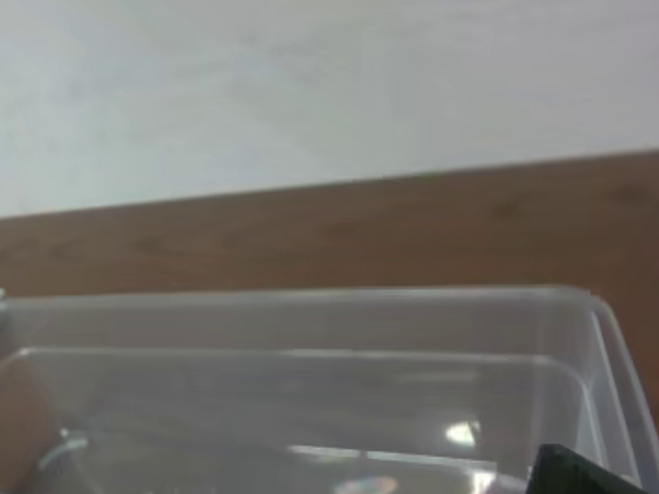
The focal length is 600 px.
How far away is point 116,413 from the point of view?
34.5cm

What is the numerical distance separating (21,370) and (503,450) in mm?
260

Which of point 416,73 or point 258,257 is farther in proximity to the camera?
point 416,73

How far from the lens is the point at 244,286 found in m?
0.484

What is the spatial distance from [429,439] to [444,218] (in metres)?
0.264

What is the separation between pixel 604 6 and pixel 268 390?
16.63 inches

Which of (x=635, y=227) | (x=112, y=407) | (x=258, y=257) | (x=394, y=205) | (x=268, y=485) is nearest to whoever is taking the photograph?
(x=268, y=485)

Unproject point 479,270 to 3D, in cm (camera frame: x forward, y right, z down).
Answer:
(45.3, 10.4, 1.7)

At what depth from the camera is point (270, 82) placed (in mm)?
596

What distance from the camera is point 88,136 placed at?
660 millimetres

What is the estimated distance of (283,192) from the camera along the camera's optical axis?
64.1 cm

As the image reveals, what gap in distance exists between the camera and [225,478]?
1.021ft

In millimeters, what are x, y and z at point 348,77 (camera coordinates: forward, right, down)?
(583, 15, -159)

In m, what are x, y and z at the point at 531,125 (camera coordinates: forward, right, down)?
(0.580, 0.177, -0.108)

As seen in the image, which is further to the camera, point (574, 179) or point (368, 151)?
point (368, 151)

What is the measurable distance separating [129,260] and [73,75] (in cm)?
22.8

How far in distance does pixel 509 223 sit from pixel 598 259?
0.079m

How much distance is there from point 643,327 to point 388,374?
6.96 inches

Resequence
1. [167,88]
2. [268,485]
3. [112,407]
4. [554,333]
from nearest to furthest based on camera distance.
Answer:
[554,333]
[268,485]
[112,407]
[167,88]

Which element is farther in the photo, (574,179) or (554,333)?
(574,179)

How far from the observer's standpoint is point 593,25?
0.533 metres

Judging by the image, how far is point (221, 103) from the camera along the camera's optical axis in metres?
0.615

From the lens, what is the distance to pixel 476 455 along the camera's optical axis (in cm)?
29.7
